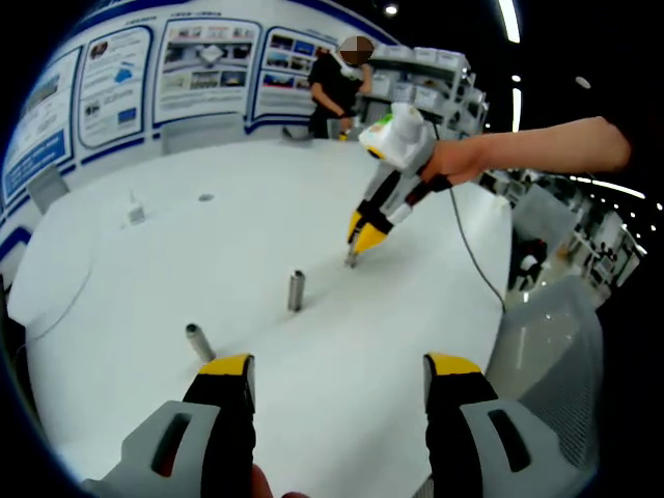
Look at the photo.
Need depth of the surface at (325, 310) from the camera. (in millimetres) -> ~263mm
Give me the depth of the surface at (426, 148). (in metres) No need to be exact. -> ~0.22m
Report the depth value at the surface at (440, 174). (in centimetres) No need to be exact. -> ~26cm
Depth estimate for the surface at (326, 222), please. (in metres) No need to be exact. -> ~0.43m
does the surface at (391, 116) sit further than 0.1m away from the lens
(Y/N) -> Y
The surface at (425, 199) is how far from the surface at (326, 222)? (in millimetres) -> ~429mm
